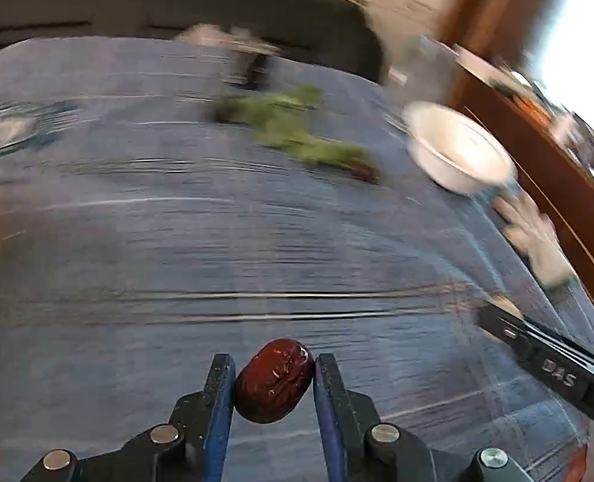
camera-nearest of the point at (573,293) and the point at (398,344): The point at (398,344).
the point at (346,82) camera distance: 22.8 in.
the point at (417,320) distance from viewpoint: 9.6 in.
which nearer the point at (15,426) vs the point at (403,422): The point at (15,426).
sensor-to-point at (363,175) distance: 13.8 in.
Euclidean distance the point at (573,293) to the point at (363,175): 11.5 in.
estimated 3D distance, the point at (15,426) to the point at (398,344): 8.9 in.
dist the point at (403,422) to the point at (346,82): 21.5 in.
